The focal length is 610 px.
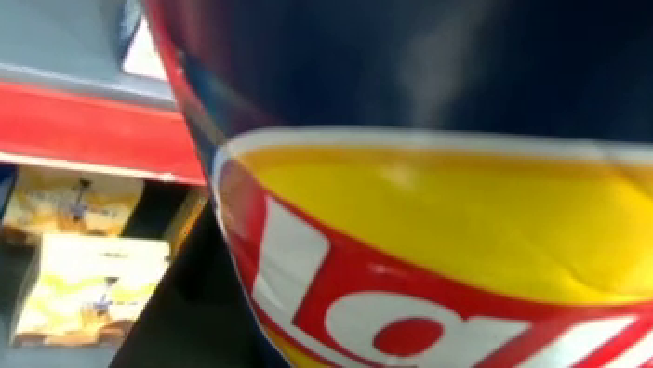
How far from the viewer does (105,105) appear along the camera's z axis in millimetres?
354

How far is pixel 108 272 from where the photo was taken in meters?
0.58

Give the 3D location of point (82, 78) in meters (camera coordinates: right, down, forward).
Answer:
(-0.133, -0.059, 0.340)

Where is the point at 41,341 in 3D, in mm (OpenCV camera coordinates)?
(-282, 154, 640)

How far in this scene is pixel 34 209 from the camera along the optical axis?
0.65 meters

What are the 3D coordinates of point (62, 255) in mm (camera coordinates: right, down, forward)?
(-238, 63, 577)

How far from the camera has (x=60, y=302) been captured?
1.943ft

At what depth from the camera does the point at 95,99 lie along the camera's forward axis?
350 millimetres

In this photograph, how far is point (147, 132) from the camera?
372mm

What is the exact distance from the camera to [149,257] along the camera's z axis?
60.6 cm

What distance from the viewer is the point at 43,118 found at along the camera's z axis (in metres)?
0.35

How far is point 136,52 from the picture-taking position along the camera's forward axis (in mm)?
340
